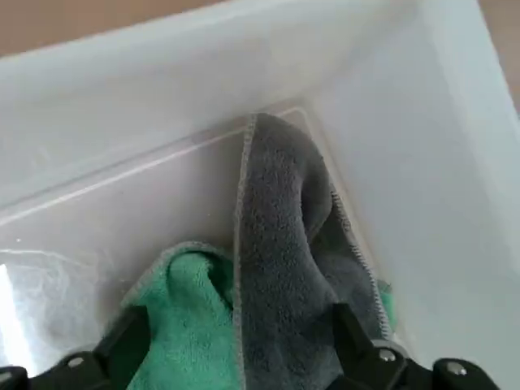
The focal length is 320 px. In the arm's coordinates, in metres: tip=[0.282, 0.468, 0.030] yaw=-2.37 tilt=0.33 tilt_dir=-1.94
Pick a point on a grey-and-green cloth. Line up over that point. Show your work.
Grey-and-green cloth: pixel (280, 244)
Where the gripper would land: (243, 306)
Offset right in the image: about 0.012 m
Offset up in the image: about 0.032 m
Image right, in the arm's axes = (cos(yaw), sin(yaw)) = (cos(-2.37), sin(-2.37)) = (-0.717, -0.697)
Image up, in the arm's axes = (-sin(yaw), cos(yaw)) = (0.697, -0.717)
Move = offset right * image right + offset up * image up = 0.012 * (-0.717, -0.697) + 0.032 * (0.697, -0.717) = (0.014, -0.031) m
Goal = tip + move = (0.282, 0.468) + (0.014, -0.031) = (0.296, 0.437) m
Length of the move = sqrt(0.014^2 + (-0.031)^2) = 0.034 m
Lined up before moving (within 0.02 m)? 0.034 >= 0.02, so no
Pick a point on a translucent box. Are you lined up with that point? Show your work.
Translucent box: pixel (147, 81)
Where the gripper would land: (243, 306)
Offset right in the image: about -0.042 m
Offset up in the image: about 0.088 m
Image right, in the arm's axes = (cos(yaw), sin(yaw)) = (cos(-2.37), sin(-2.37)) = (-0.717, -0.697)
Image up, in the arm's axes = (-sin(yaw), cos(yaw)) = (0.697, -0.717)
Move = offset right * image right + offset up * image up = -0.042 * (-0.717, -0.697) + 0.088 * (0.697, -0.717) = (0.091, -0.034) m
Goal = tip + move = (0.282, 0.468) + (0.091, -0.034) = (0.373, 0.434) m
Length of the move = sqrt(0.091^2 + (-0.034)^2) = 0.097 m
Lined up (within 0.02 m)? 0.097 >= 0.02, so no
